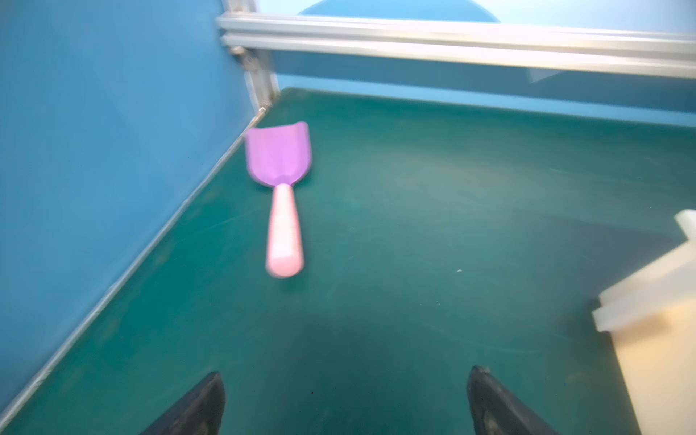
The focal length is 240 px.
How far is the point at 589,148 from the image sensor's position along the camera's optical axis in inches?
11.57

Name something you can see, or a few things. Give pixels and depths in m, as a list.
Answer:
- purple scoop (278,158): 0.260 m

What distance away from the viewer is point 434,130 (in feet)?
1.059

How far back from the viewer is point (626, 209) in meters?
0.239

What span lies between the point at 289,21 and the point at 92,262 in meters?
0.332

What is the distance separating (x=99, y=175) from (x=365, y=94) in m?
0.343

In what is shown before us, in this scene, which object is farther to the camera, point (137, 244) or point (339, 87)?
point (339, 87)

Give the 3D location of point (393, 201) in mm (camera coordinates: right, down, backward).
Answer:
(50, -30, -251)

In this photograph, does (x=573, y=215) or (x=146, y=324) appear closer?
(x=146, y=324)

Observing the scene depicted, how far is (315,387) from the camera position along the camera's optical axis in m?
0.157

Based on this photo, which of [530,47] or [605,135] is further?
[605,135]

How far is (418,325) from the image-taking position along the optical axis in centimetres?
17.9

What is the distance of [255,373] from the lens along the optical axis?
0.163 metres

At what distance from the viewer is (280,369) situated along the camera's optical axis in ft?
0.539

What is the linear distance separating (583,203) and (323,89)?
37.1 centimetres

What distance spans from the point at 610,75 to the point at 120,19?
531mm

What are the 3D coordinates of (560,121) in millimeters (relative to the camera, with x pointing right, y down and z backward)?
(292, -142, -329)

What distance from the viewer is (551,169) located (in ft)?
0.899
